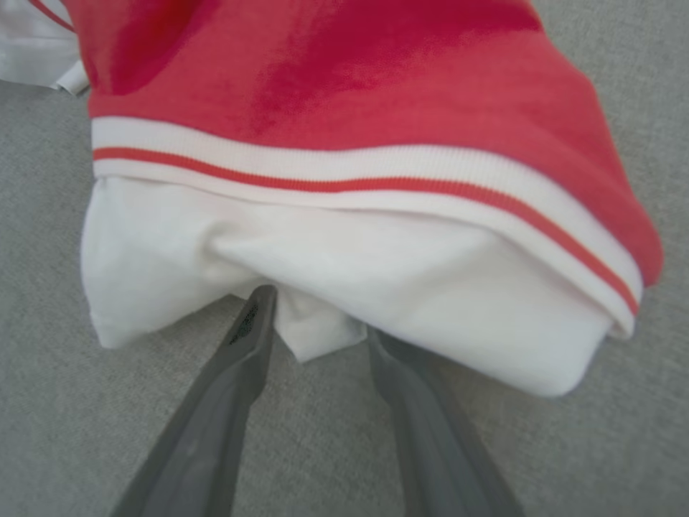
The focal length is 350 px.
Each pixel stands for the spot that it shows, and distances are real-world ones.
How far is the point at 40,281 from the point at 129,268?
7.5 centimetres

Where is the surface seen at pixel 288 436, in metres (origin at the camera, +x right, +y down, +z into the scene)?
(-0.015, 0.046, 0.090)

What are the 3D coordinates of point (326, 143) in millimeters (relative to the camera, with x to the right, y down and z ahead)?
(-5, -30, 92)

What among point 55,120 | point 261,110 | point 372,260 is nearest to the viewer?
point 372,260

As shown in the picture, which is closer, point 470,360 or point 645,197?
point 470,360

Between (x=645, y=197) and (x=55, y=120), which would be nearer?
(x=645, y=197)

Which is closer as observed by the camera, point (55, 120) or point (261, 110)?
point (261, 110)

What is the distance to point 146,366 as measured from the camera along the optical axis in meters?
0.103

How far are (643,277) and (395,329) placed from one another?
60mm

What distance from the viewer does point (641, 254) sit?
8.0cm

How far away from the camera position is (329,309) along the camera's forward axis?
0.096 meters

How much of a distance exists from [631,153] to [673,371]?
63 mm

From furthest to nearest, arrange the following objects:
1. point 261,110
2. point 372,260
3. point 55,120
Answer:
1. point 55,120
2. point 261,110
3. point 372,260

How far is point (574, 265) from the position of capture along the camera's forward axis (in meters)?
0.071

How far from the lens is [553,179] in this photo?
7.3 centimetres

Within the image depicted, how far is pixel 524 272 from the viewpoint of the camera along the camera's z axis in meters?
0.071

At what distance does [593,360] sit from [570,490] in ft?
0.096

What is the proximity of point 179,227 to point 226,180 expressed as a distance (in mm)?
20

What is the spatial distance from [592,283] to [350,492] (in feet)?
0.233

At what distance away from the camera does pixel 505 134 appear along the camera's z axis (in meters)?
0.076

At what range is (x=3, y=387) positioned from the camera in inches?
4.46

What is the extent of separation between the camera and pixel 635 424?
79mm

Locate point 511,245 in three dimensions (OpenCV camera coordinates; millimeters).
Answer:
(33, -2, 70)
